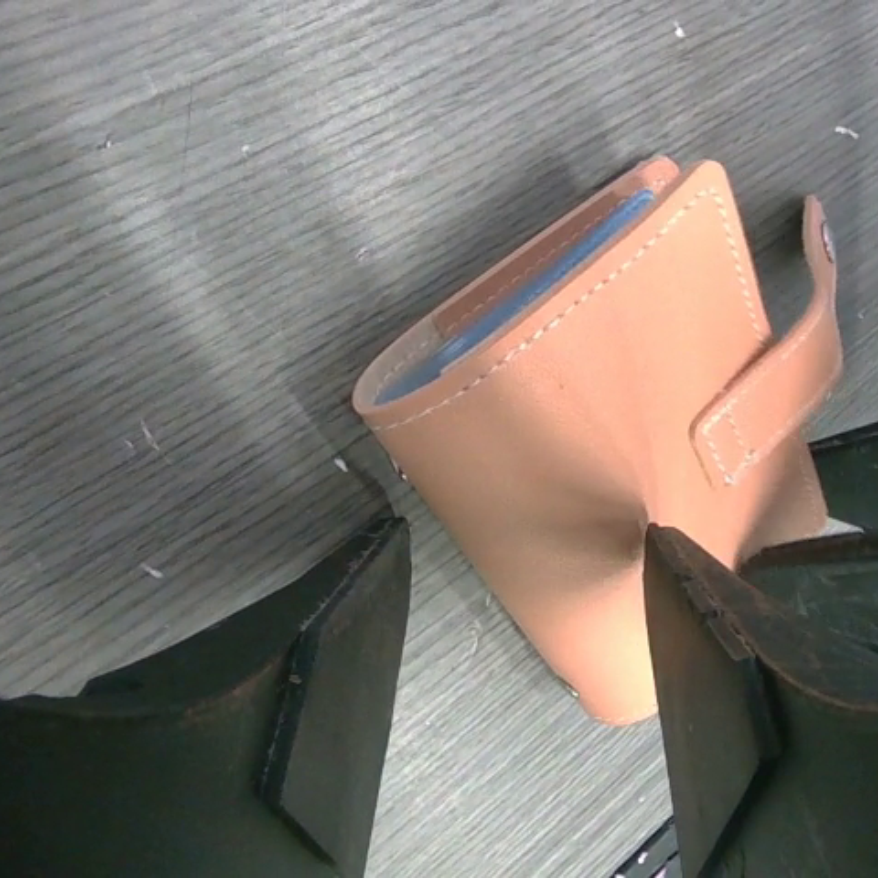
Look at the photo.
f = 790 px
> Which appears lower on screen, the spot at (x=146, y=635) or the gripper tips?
the spot at (x=146, y=635)
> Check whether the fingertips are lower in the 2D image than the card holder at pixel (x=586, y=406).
yes
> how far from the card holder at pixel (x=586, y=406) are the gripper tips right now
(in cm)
3.2 cm
